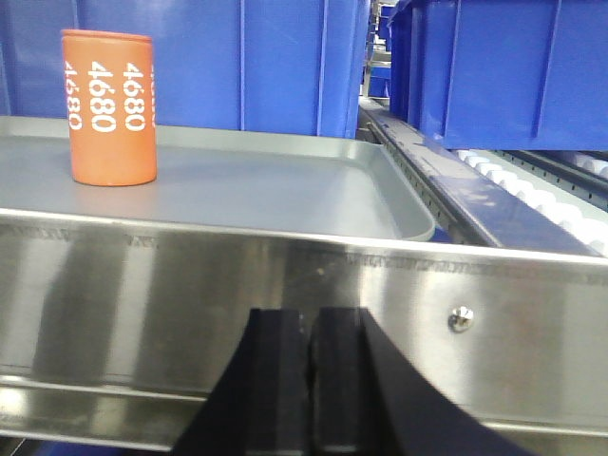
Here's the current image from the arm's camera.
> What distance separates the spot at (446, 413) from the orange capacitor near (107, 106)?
approx. 23.8 centimeters
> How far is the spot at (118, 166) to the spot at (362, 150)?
approx. 19.8 centimeters
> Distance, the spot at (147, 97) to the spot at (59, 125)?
approx. 18.6 centimeters
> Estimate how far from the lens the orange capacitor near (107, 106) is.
approx. 25.2 centimeters
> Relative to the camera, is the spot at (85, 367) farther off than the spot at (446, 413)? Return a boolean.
true
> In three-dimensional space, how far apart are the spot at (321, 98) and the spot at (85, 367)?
approx. 28.7 centimeters
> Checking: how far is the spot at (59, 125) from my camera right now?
approx. 40.6 centimeters
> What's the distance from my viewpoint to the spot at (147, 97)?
approx. 26.6 centimeters
